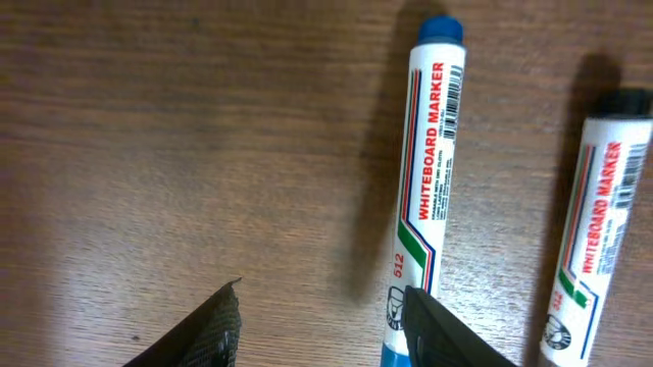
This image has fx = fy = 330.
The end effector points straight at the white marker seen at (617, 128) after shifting 8.7 centimeters right and 4.5 centimeters up.
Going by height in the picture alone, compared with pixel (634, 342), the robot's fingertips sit higher.
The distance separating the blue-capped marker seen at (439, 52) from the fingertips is 8.0 centimeters.
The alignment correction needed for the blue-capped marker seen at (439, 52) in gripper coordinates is 3.3 centimeters right and 6.6 centimeters up.
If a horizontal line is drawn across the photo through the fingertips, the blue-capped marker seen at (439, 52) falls above it.
